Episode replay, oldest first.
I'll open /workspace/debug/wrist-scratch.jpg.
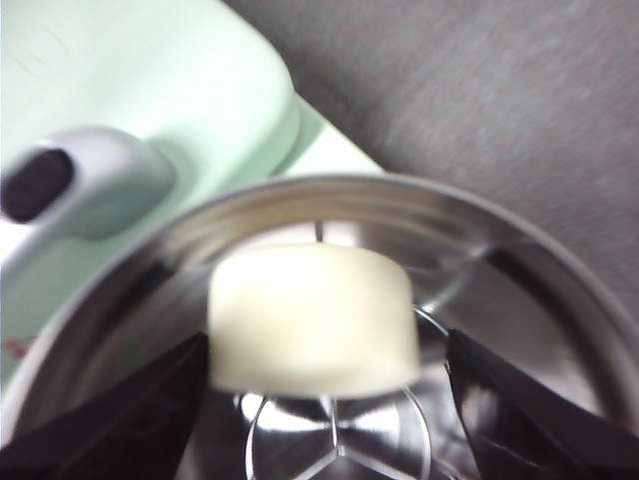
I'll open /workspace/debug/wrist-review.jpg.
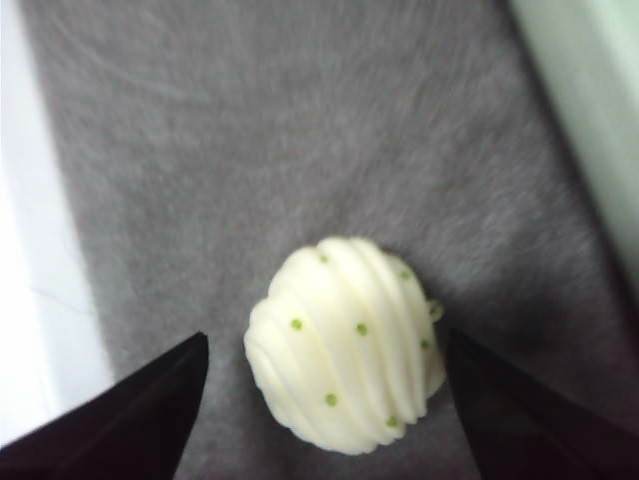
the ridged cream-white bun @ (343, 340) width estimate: 2.0 in.
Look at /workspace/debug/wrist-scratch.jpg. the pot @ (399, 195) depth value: 4.3 in.
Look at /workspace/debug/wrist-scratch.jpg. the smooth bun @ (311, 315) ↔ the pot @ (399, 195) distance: 1.4 in.
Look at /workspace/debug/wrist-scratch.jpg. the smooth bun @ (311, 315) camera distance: 4.3 in.
